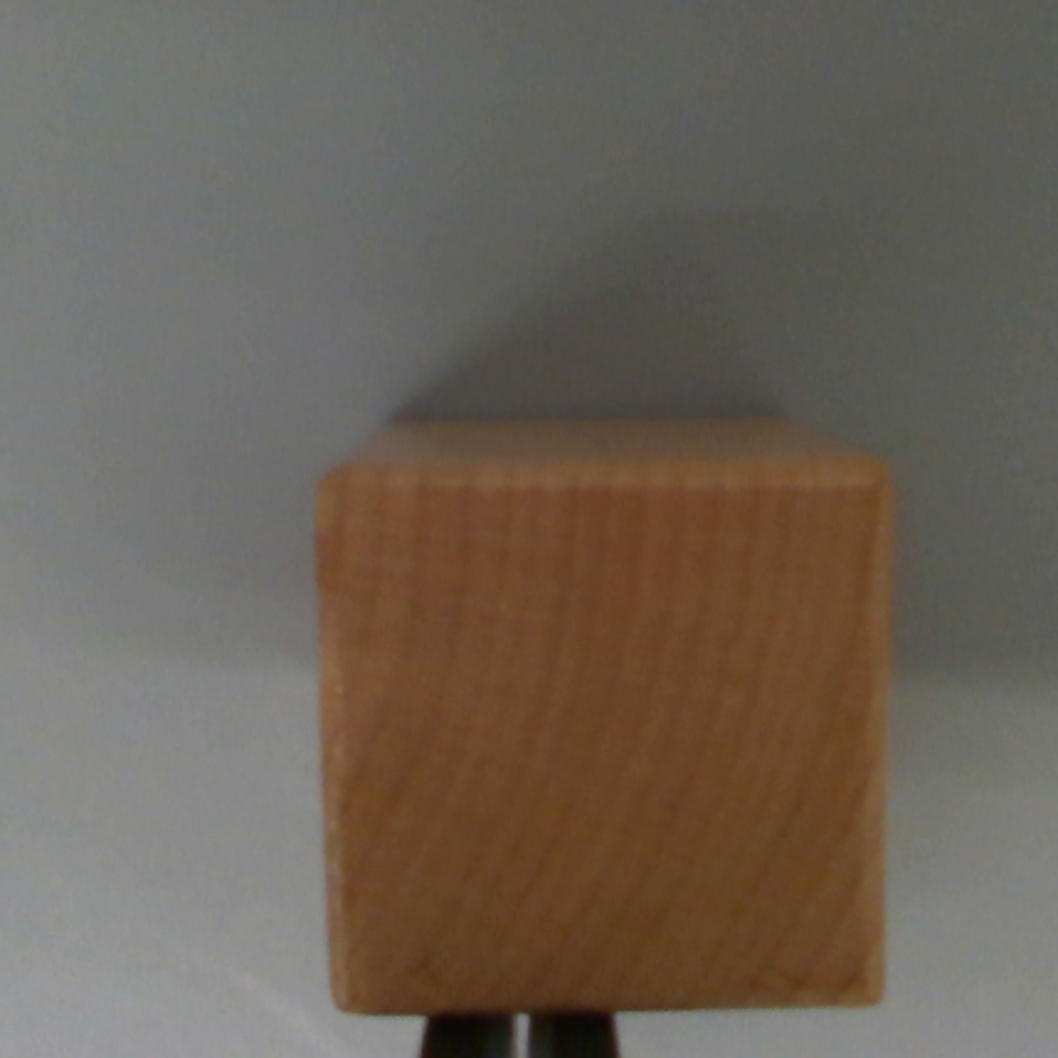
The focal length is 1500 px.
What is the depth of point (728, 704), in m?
0.11
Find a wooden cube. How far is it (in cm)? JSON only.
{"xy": [605, 632], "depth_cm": 11.1}
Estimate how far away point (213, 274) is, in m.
0.16
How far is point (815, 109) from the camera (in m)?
0.15
